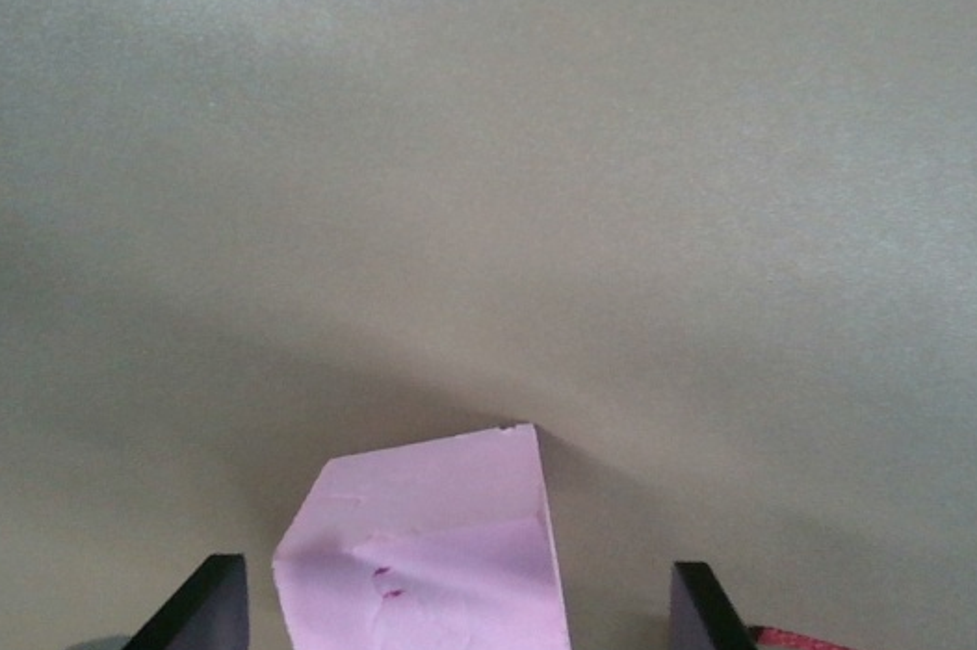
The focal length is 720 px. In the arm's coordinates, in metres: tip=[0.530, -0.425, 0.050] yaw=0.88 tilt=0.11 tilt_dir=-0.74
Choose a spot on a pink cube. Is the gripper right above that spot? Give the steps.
Pink cube: pixel (431, 608)
Where the gripper would land: (460, 597)
Error right in the picture ≈ -0.006 m
Error up in the picture ≈ 0.001 m
Picture right, in the arm's axes = (cos(yaw), sin(yaw)) = (cos(0.88), sin(0.88)) = (0.637, 0.771)
Picture up, in the arm's axes = (-sin(yaw), cos(yaw)) = (-0.771, 0.637)
Move = error right × picture right + error up × picture up = -0.006 × (0.637, 0.771) + 0.001 × (-0.771, 0.637) = (-0.005, -0.004) m
Goal = tip + move = (0.530, -0.425) + (-0.005, -0.004) = (0.525, -0.429) m
Length of the move = √((-0.005)² + (-0.004)²) = 0.006 m
Lined up (within 0.02 m)? 0.006 < 0.02, so yes
